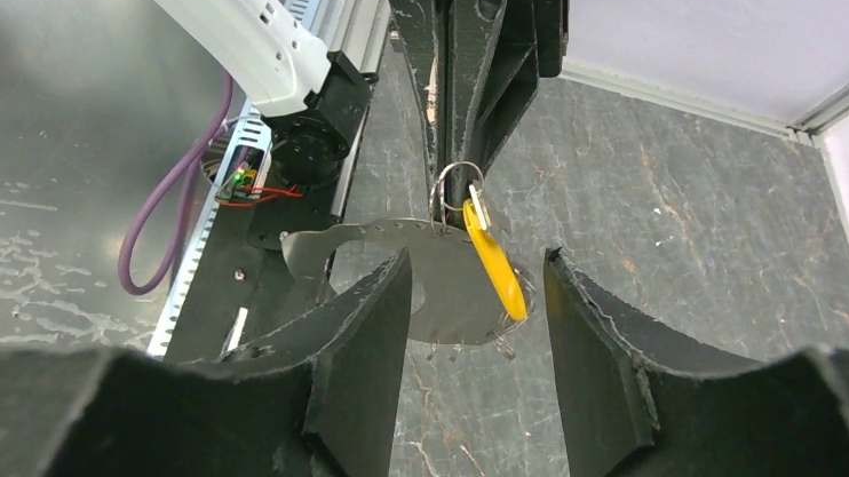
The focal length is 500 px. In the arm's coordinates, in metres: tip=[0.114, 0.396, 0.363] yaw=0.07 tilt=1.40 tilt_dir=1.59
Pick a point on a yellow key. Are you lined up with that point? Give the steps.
Yellow key: pixel (494, 260)
Where the gripper would land, going straight down: (367, 401)
Gap right in the image ≈ 0.013 m
Gap up in the image ≈ 0.010 m
Image right, in the arm's axes = (cos(yaw), sin(yaw)) = (cos(0.07), sin(0.07)) = (0.998, 0.070)
Image up, in the arm's axes = (-sin(yaw), cos(yaw)) = (-0.070, 0.998)
Move = gap right * image right + gap up * image up = 0.013 * (0.998, 0.070) + 0.010 * (-0.070, 0.998) = (0.012, 0.011) m
Target = tip + move = (0.114, 0.396) + (0.012, 0.011) = (0.126, 0.407) m
Length of the move = sqrt(0.012^2 + 0.011^2) = 0.016 m
Lined up (within 0.02 m)? 0.016 < 0.02, so yes
